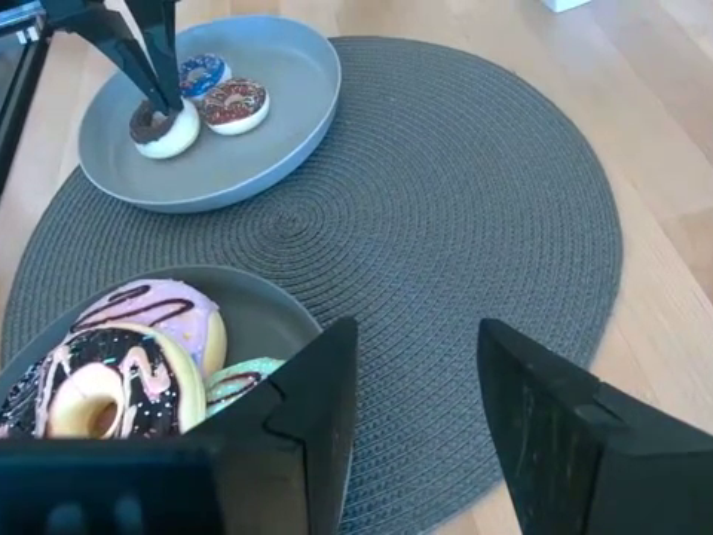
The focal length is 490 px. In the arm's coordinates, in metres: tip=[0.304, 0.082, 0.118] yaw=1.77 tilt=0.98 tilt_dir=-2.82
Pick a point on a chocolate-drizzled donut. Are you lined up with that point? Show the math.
Chocolate-drizzled donut: pixel (113, 387)
Spot straight below the gripper: (456, 471)
Error right in the picture ≈ -0.126 m
Error up in the picture ≈ 0.021 m
Picture right, in the arm's axes = (cos(yaw), sin(yaw)) = (cos(1.77), sin(1.77)) = (-0.198, 0.980)
Picture up, in the arm's axes = (-sin(yaw), cos(yaw)) = (-0.980, -0.198)
Move = error right × picture right + error up × picture up = -0.126 × (-0.198, 0.980) + 0.021 × (-0.980, -0.198) = (0.004, -0.128) m
Goal = tip + move = (0.304, 0.082) + (0.004, -0.128) = (0.308, -0.046) m
Distance to move = √(0.004² + (-0.128)²) = 0.128 m
Lined up (within 0.02 m)? 0.128 ≥ 0.02, so no
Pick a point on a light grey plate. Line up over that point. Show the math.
Light grey plate: pixel (275, 51)
Spot straight below the gripper: (456, 471)
Error right in the picture ≈ -0.112 m
Error up in the picture ≈ 0.311 m
Picture right, in the arm's axes = (cos(yaw), sin(yaw)) = (cos(1.77), sin(1.77)) = (-0.198, 0.980)
Picture up, in the arm's axes = (-sin(yaw), cos(yaw)) = (-0.980, -0.198)
Move = error right × picture right + error up × picture up = -0.112 × (-0.198, 0.980) + 0.311 × (-0.980, -0.198) = (-0.283, -0.171) m
Goal = tip + move = (0.304, 0.082) + (-0.283, -0.171) = (0.021, -0.089) m
Distance to move = √((-0.283)² + (-0.171)²) = 0.331 m
Lined up to begin with (within 0.02 m)? 0.331 ≥ 0.02, so no
